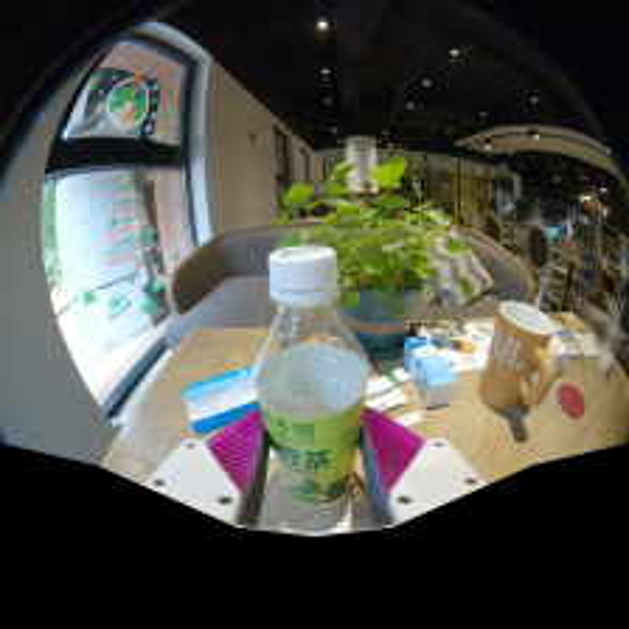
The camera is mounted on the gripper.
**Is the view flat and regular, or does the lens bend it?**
Bent, with a fisheye look

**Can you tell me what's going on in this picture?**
A gripper with magenta pads is at a wooden table in a café-like room, with a green-labelled drink bottle between its jaws and a potted plant, small boxes and a mug behind it.

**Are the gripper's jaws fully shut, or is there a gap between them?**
Open, with a gap between them

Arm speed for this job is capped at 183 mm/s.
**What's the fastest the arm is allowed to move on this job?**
The arm may move at up to 183 mm/s.

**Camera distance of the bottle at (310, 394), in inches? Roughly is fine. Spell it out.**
four inches

